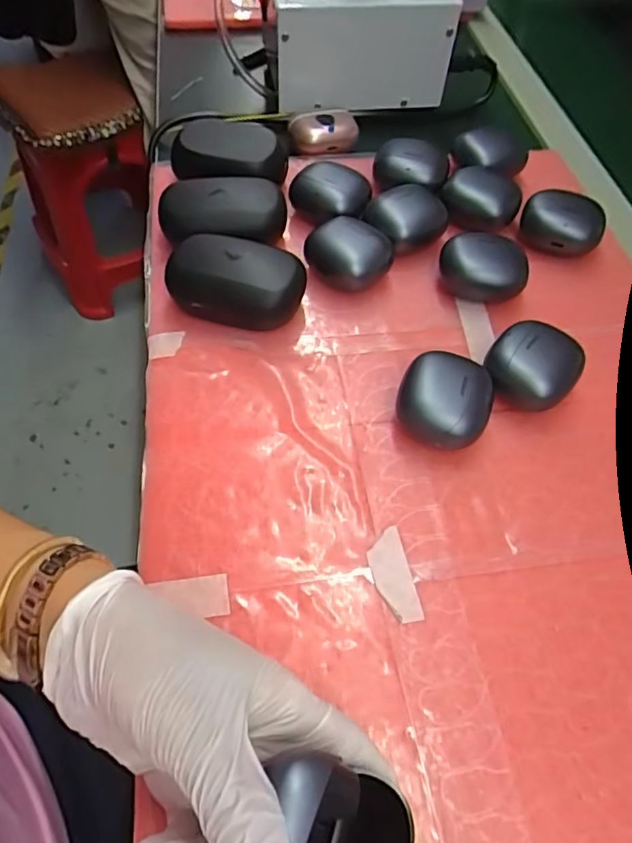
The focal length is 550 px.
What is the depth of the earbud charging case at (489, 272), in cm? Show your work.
Opposite edges: (438, 268), (528, 268)
Real size ≈ 6.1 cm
Size in the image = 528 − 438 = 90 px
Distance = focal length × real size / size in the image = 550 × 6.1 / 90 = 37.3 cm
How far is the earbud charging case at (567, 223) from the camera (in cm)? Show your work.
Opposite edges: (519, 223), (606, 223)
Real size ≈ 6.3 cm
Size in the image = 606 − 519 = 87 px
Distance = focal length × real size / size in the image = 550 × 6.3 / 87 = 39.8 cm
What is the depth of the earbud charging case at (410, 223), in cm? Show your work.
Opposite edges: (383, 191), (432, 243)
Real size ≈ 5.1 cm
Size in the image = √((432 − 383)² + (243 − 191)²) = 71 px
Distance = focal length × real size / size in the image = 550 × 5.1 / 71 = 39.5 cm
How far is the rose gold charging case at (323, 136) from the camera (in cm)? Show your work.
Opposite edges: (289, 136), (358, 130)
Real size ≈ 6.0 cm
Size in the image = √((358 − 289)² + (136 − 130)²) = 69 px
Distance = focal length × real size / size in the image = 550 × 6.0 / 69 = 47.8 cm
